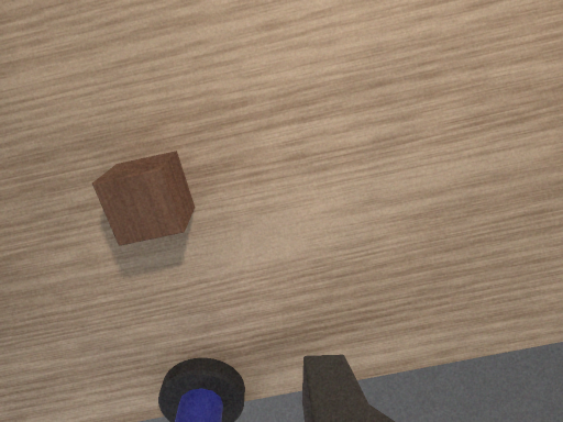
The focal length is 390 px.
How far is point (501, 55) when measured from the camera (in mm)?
301

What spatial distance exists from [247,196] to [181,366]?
19.9 centimetres

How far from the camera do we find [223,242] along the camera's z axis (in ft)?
1.17

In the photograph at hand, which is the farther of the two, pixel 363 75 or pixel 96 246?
pixel 96 246

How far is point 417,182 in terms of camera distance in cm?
34.0

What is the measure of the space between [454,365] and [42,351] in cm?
171.6

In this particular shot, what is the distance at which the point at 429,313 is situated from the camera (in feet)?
1.30

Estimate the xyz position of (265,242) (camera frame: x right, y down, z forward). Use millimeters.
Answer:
(-15, 29, 357)

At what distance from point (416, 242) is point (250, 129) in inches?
7.31

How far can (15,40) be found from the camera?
284 mm

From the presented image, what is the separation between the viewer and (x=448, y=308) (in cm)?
39.4

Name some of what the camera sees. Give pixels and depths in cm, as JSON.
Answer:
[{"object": "cube", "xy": [145, 198], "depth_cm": 28.1}]

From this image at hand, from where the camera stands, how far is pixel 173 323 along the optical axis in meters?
0.39

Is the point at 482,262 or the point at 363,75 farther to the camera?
the point at 482,262

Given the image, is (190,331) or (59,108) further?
(190,331)

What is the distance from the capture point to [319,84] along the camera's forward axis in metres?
0.30

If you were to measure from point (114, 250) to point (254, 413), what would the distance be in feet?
5.43

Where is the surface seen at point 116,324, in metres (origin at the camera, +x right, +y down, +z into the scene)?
(-0.165, 0.113, 0.386)
